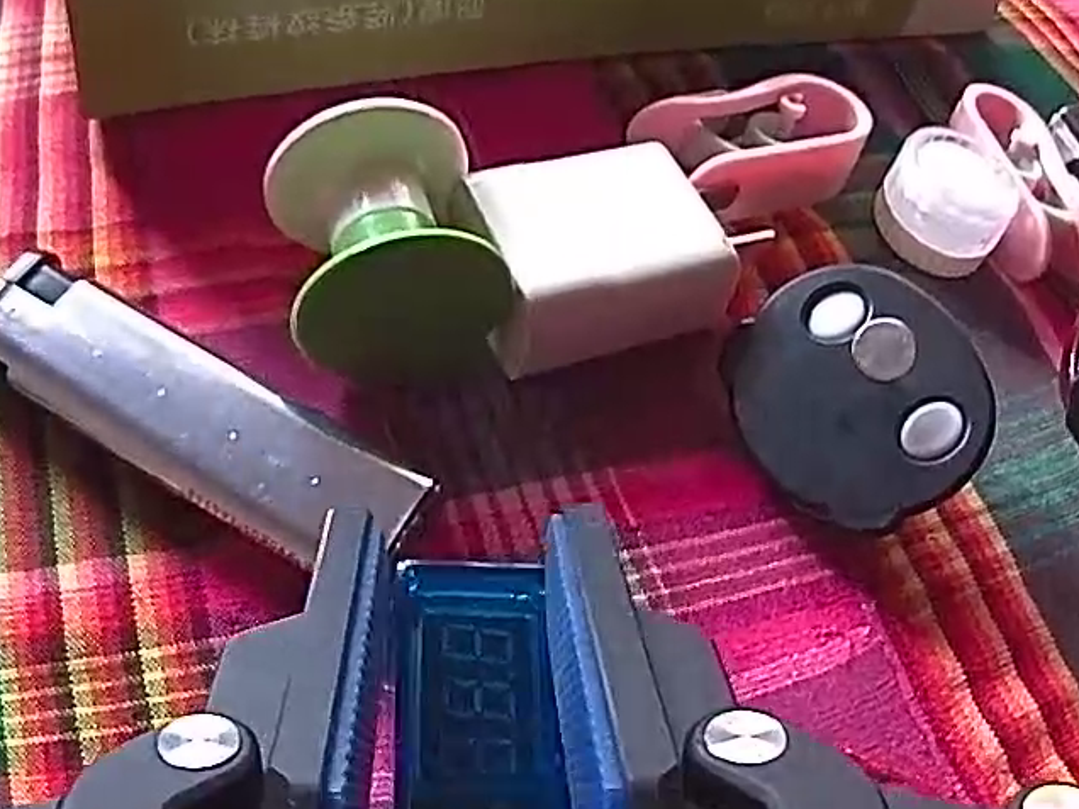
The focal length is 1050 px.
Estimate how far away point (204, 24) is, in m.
0.184
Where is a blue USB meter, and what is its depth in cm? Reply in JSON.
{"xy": [479, 748], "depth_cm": 11.0}
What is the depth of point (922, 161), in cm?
19.5
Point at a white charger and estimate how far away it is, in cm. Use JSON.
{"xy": [603, 256], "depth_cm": 16.3}
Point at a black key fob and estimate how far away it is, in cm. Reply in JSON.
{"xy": [866, 418], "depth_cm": 15.3}
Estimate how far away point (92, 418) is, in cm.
14.5
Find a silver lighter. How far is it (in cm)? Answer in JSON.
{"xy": [187, 401], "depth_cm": 14.7}
